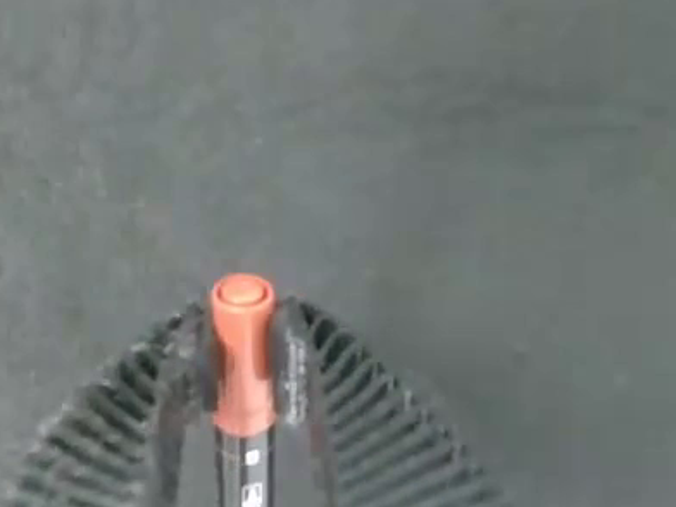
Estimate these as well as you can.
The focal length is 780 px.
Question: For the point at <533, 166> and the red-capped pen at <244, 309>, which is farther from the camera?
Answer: point at <533, 166>

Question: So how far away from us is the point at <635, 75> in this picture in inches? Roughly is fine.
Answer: 8

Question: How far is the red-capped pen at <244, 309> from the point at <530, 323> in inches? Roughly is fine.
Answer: 5

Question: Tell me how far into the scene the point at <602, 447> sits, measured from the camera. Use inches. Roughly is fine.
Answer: 9

